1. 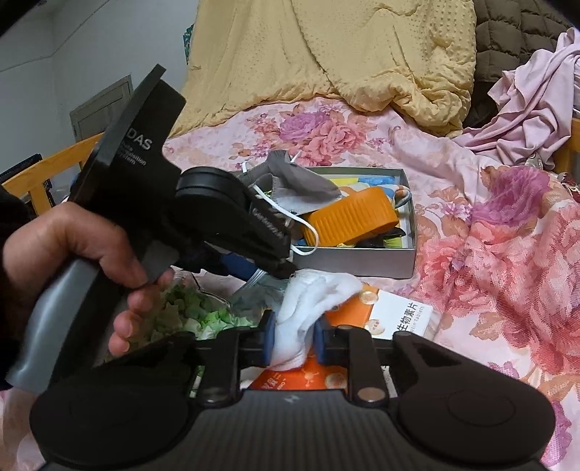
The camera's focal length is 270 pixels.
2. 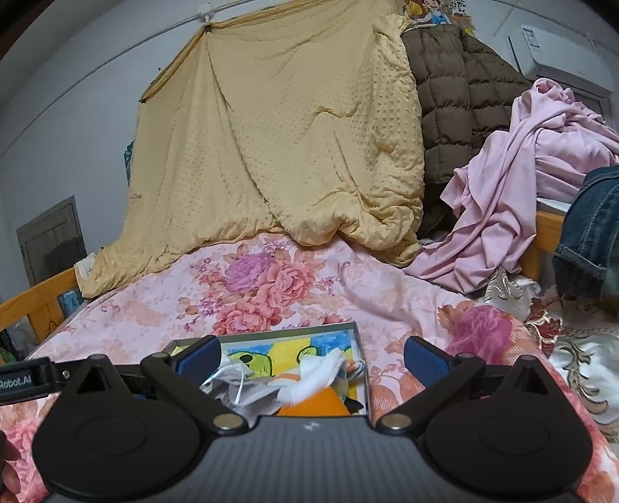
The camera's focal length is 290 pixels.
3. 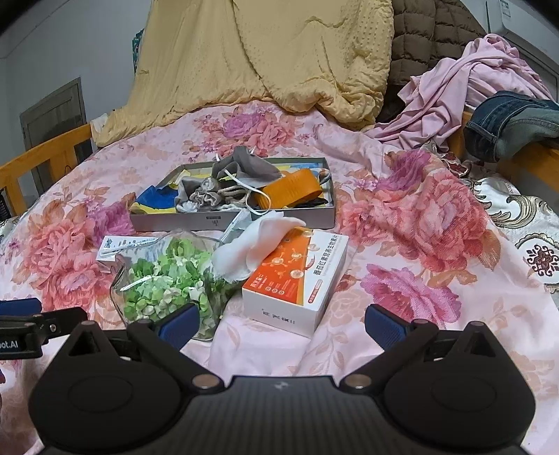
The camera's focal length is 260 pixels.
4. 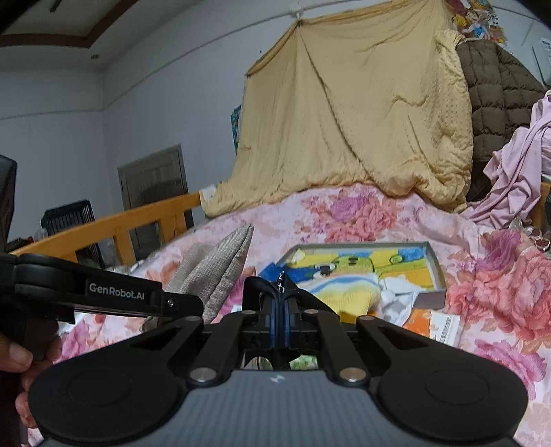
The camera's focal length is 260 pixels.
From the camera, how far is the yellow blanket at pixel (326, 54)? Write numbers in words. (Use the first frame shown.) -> sixty-nine centimetres
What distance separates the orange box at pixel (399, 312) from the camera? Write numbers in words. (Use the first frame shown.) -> eighteen centimetres
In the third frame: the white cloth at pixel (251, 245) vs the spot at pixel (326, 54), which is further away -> the spot at pixel (326, 54)
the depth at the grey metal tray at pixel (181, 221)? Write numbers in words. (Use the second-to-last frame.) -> thirty-nine centimetres
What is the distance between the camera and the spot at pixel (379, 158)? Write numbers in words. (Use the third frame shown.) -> forty-nine centimetres
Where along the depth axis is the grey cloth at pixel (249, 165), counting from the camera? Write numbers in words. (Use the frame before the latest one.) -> thirty-five centimetres
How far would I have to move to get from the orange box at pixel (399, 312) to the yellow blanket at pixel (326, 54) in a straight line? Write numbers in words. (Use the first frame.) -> eighty-four centimetres
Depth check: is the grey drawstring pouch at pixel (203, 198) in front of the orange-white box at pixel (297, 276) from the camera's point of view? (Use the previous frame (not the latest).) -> no
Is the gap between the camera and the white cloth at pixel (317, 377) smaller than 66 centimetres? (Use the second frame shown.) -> yes
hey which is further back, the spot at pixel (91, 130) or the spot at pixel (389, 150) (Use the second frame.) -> the spot at pixel (91, 130)
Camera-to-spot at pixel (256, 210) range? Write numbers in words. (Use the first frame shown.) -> fifteen centimetres
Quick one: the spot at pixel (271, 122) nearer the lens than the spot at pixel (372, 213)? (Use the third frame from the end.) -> no
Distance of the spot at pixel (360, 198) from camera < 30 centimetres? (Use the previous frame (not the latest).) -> no
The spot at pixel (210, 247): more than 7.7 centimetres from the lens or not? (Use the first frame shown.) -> yes
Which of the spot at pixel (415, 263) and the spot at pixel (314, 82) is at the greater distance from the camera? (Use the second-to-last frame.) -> the spot at pixel (314, 82)
